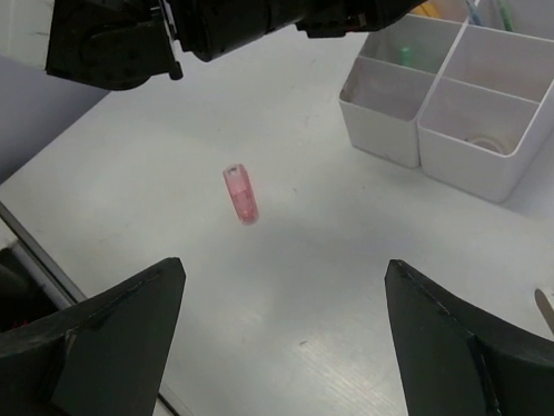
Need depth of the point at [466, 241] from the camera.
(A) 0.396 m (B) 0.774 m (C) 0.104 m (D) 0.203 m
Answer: (A) 0.396 m
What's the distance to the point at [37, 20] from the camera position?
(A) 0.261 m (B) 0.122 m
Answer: (A) 0.261 m
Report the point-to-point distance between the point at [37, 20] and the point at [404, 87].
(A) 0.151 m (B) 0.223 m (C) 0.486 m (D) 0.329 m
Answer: (D) 0.329 m
